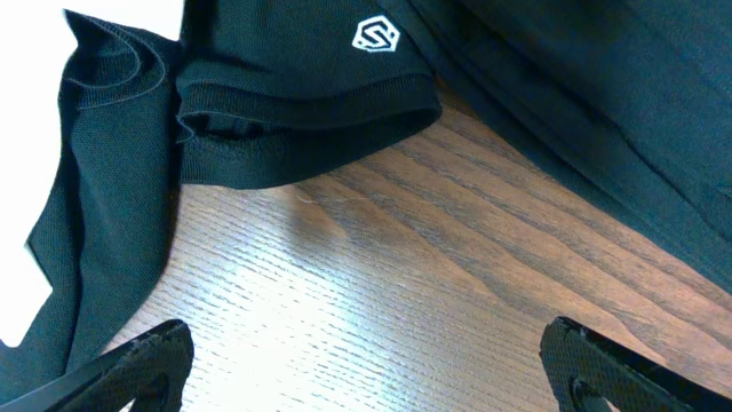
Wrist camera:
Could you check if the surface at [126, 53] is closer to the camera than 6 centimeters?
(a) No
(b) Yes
a
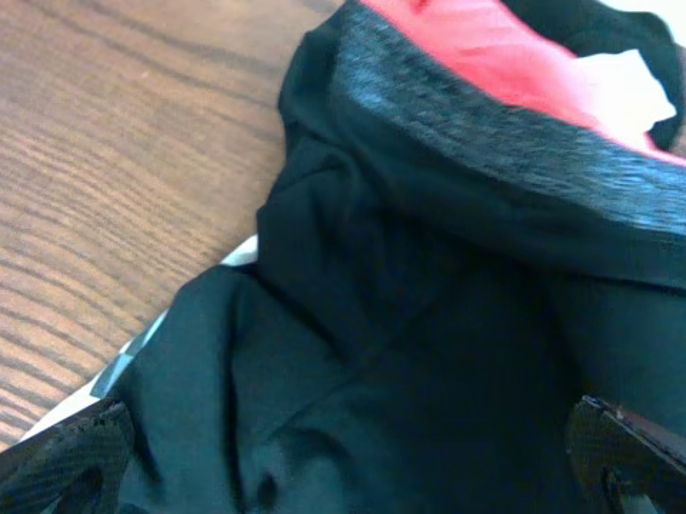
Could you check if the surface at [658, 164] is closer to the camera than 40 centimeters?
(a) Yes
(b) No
a
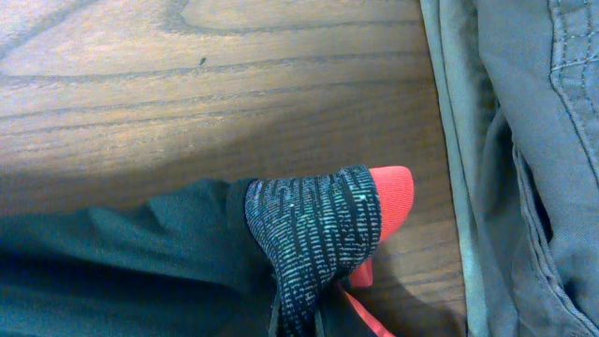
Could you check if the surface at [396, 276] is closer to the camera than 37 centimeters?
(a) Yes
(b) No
a
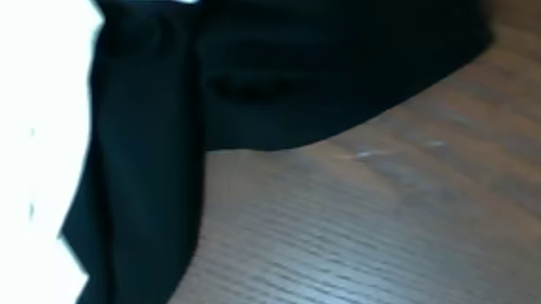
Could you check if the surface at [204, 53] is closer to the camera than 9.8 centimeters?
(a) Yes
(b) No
b
